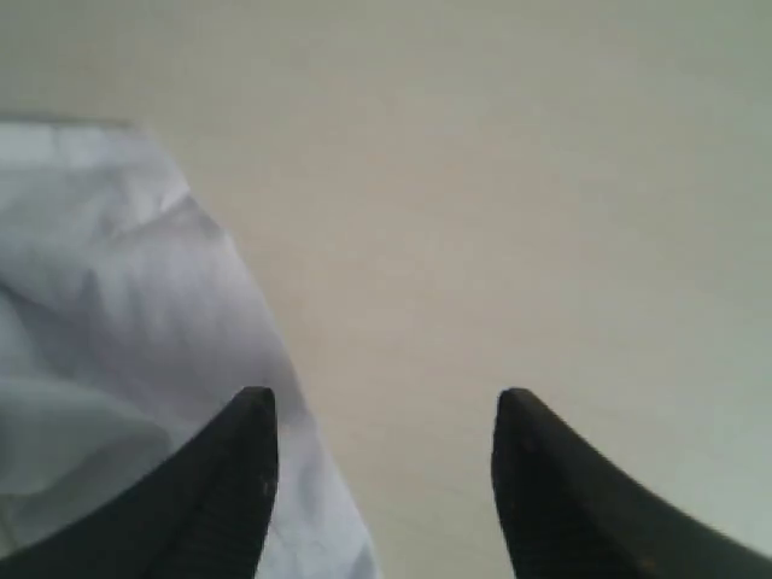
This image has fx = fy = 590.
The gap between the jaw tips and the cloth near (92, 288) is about 0.097 metres.
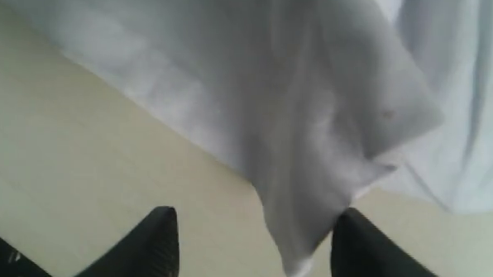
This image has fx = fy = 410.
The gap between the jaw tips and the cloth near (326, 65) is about 0.061 metres.
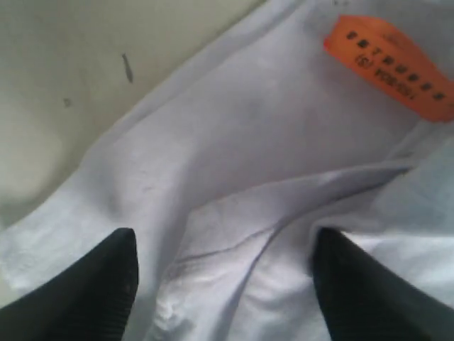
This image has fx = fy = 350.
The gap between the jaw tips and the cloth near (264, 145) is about 0.041 metres.
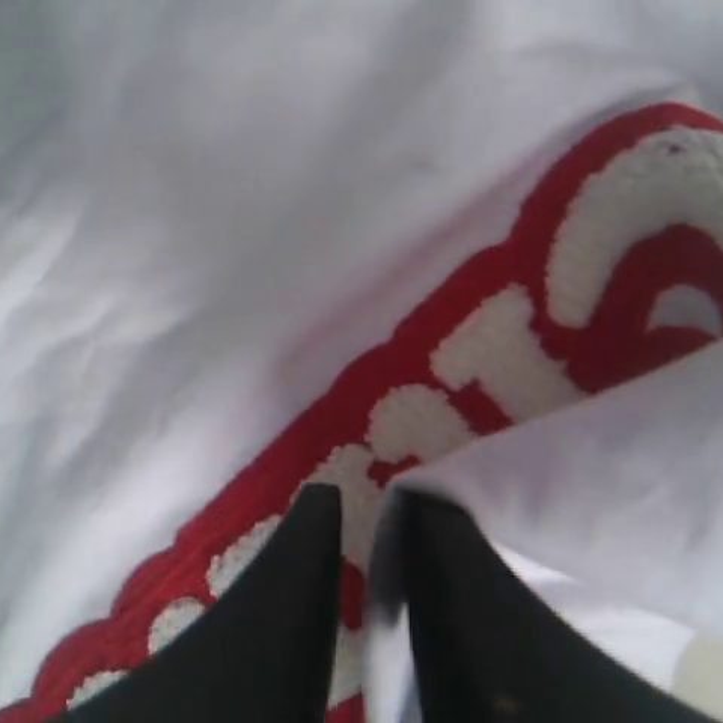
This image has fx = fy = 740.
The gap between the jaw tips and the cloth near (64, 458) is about 0.099 metres.
